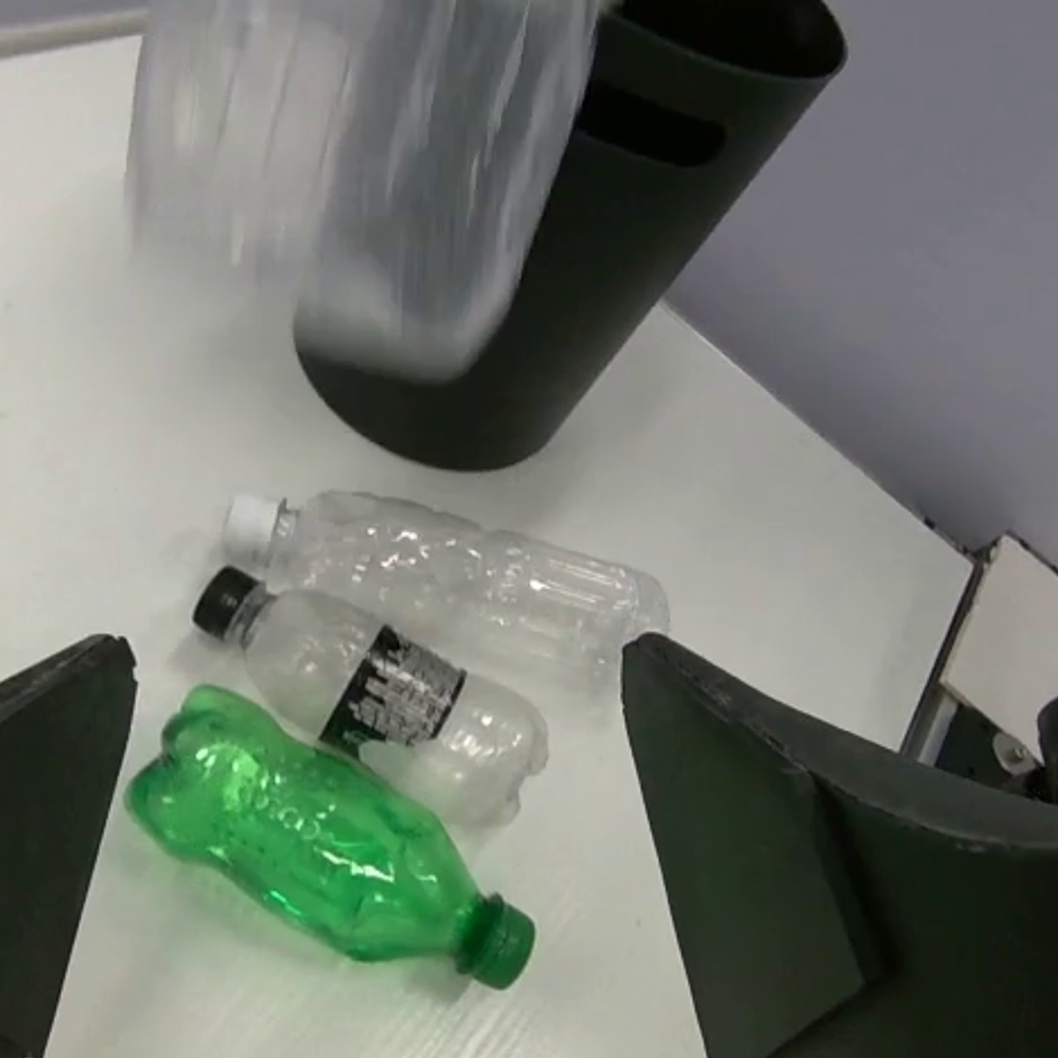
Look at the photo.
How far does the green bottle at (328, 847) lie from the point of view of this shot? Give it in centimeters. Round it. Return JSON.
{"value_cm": 32}
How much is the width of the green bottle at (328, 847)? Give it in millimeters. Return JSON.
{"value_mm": 57}
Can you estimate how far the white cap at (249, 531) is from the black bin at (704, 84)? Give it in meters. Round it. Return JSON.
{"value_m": 0.25}
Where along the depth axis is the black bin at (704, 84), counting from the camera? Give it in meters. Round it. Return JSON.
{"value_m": 0.31}
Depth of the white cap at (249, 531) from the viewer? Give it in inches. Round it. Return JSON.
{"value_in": 15}
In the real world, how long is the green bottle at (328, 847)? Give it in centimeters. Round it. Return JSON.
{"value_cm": 16}
